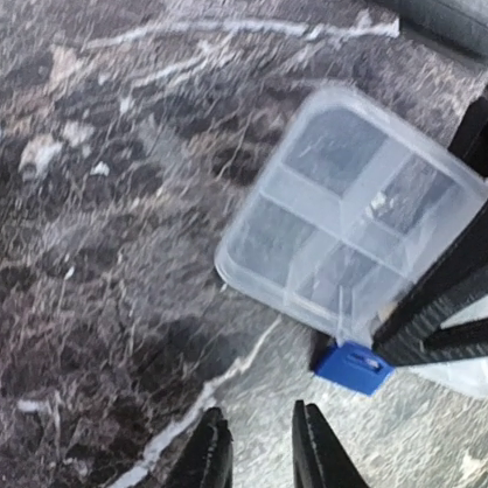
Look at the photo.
Is the blue latch less than 8 cm from the gripper's fingertips? (yes/no) Yes.
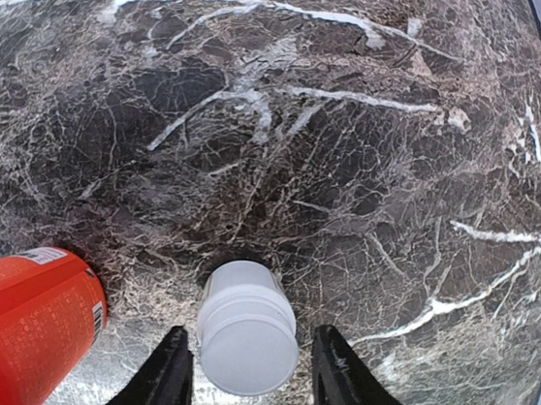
Is the orange bottle less than 3 cm from the gripper's fingertips? (yes/no) No.
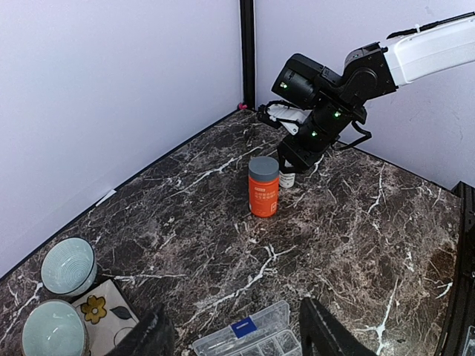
Is the orange bottle less than 20 cm from the gripper's fingertips? (yes/no) No.
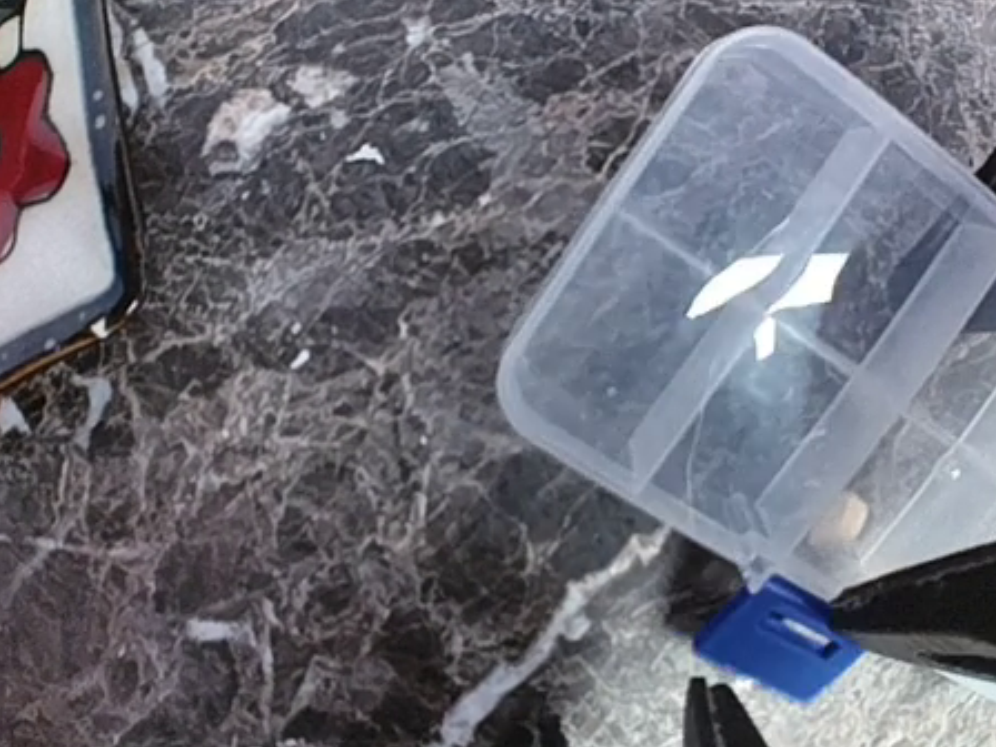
Is the blue latch less than 4 cm from the gripper's fingertips? (yes/no) Yes.
